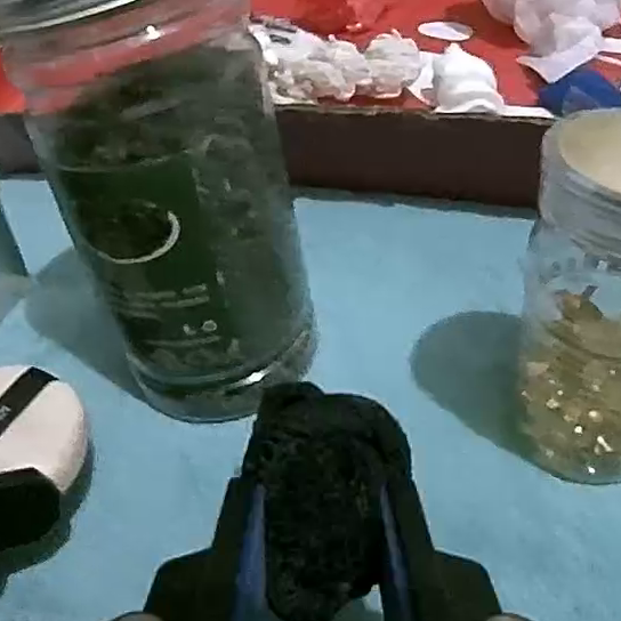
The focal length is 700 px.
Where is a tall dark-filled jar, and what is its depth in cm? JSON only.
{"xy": [135, 70], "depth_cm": 12.6}
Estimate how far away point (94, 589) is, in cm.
15.6
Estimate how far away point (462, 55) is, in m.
0.292
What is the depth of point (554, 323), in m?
0.140
